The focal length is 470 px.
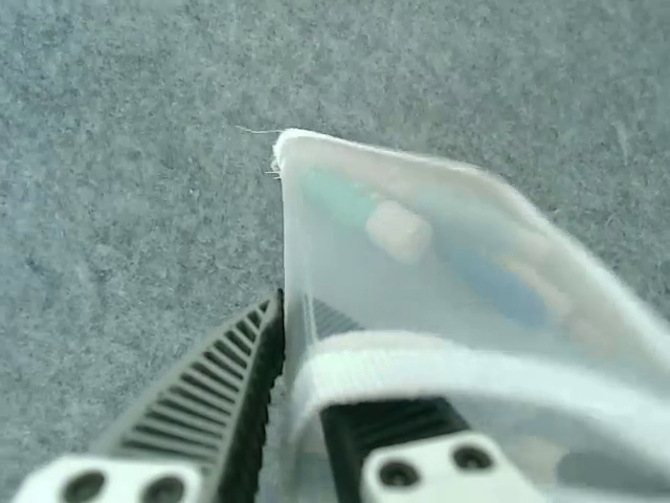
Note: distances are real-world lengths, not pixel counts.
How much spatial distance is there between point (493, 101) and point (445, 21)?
0.053 meters

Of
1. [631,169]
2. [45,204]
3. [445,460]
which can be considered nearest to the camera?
[445,460]

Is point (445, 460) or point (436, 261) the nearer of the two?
point (445, 460)

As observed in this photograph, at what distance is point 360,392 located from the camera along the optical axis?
8.8 cm

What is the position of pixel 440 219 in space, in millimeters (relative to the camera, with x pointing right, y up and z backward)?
(61, 21, -271)

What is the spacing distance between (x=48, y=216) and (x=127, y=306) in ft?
0.189

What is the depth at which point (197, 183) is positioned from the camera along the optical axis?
24.6 centimetres

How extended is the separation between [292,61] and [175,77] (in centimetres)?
6.2

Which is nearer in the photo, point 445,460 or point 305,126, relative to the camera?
point 445,460

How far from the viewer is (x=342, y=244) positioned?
9.79 inches

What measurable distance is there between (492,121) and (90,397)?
0.863 ft

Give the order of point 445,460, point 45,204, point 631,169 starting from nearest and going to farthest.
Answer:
point 445,460 < point 45,204 < point 631,169

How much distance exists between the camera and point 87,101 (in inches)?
9.34

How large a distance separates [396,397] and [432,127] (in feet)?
0.700

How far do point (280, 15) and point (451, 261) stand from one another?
0.164 meters

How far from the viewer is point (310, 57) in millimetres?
257

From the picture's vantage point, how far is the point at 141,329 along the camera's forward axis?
0.238 m

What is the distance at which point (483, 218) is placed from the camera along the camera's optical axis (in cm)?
28.1

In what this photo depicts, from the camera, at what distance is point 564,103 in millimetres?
286

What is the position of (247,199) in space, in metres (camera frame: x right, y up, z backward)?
(-0.046, 0.030, -0.250)

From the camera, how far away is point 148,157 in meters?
0.242

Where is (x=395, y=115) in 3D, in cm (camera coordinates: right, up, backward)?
(3.4, 7.9, -26.5)

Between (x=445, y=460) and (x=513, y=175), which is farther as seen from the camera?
(x=513, y=175)
